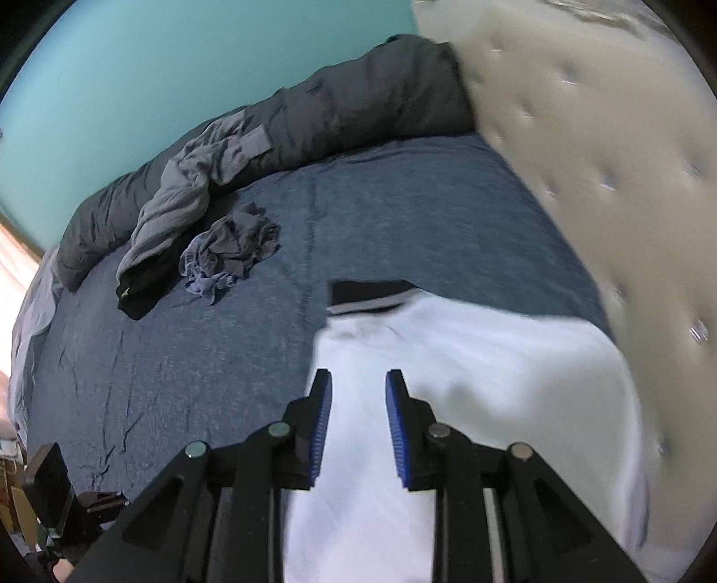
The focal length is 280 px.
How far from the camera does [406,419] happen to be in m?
0.085

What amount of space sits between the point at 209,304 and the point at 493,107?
0.684m

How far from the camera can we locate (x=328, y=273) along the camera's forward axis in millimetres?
436

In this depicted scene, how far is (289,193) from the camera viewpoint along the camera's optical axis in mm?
596

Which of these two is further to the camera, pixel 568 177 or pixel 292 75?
pixel 292 75

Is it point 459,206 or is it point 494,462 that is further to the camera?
point 459,206

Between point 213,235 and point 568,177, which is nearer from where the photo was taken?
point 568,177

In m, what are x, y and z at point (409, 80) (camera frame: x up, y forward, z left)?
(0.469, 0.424, -0.106)

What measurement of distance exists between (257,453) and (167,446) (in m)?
0.443

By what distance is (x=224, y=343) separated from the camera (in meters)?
0.419

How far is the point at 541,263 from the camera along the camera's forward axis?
0.317m

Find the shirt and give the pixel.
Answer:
(471, 381)

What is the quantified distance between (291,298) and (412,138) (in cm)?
46.3

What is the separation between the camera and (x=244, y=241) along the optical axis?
493mm

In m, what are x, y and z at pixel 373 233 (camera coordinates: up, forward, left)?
(0.121, 0.450, -0.025)

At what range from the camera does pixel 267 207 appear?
0.591m

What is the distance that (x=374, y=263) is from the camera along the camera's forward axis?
0.412 m

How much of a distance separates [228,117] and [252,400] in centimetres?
72.7
